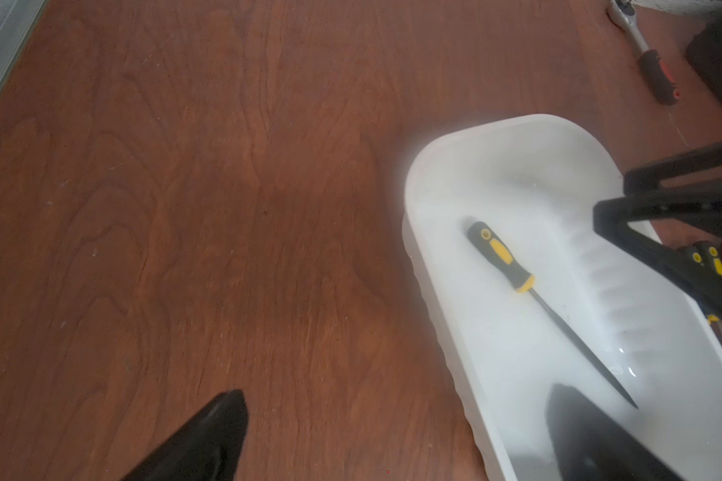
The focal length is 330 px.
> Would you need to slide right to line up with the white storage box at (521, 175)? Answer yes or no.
yes
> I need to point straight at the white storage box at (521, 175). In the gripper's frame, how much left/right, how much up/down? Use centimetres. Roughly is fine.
right: 11; down: 2
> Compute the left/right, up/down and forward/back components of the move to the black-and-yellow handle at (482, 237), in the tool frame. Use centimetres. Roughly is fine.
right: 7; down: 5; forward: 17
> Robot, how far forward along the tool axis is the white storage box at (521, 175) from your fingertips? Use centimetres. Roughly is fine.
22
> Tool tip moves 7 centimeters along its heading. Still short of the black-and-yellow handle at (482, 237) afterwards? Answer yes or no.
yes
